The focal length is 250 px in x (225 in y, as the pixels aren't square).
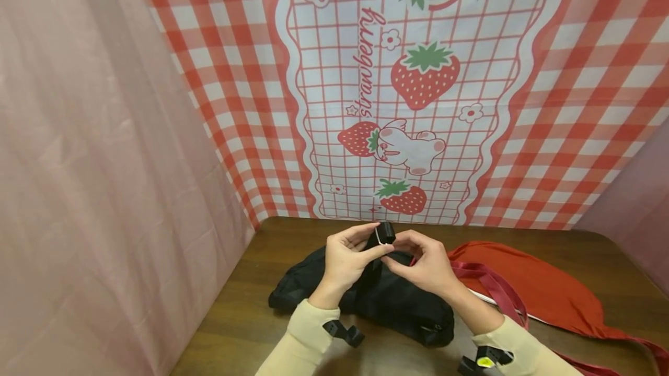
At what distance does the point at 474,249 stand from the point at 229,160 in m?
0.694

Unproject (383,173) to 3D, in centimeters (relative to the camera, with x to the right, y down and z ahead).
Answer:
(15.0, -4.1, 68.6)

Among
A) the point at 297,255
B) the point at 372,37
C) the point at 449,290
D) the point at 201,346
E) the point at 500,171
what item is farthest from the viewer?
the point at 297,255

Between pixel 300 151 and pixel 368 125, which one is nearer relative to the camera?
pixel 368 125

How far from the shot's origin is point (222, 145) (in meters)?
0.658

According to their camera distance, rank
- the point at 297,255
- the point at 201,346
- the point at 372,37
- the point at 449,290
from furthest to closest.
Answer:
1. the point at 297,255
2. the point at 201,346
3. the point at 372,37
4. the point at 449,290

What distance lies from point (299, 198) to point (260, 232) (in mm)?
195

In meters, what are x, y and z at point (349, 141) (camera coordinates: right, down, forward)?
(0.052, -0.127, 0.630)

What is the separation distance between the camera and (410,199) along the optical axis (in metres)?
0.730

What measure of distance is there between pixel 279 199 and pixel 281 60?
1.524 ft

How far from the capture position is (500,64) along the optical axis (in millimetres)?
464

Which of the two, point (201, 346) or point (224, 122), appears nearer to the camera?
point (201, 346)

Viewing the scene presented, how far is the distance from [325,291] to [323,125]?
403 mm

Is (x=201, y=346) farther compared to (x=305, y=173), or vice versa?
(x=305, y=173)

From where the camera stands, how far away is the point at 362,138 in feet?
2.043

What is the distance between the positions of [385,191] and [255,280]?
1.468ft

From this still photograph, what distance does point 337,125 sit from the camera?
60.6 cm

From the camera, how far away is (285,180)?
2.550 feet

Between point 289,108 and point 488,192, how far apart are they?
0.571 m

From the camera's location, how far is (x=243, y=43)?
0.517m

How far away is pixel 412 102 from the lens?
528 mm

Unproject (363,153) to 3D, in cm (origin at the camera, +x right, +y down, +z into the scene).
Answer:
(9.0, -9.7, 65.0)

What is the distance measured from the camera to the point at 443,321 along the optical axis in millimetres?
525
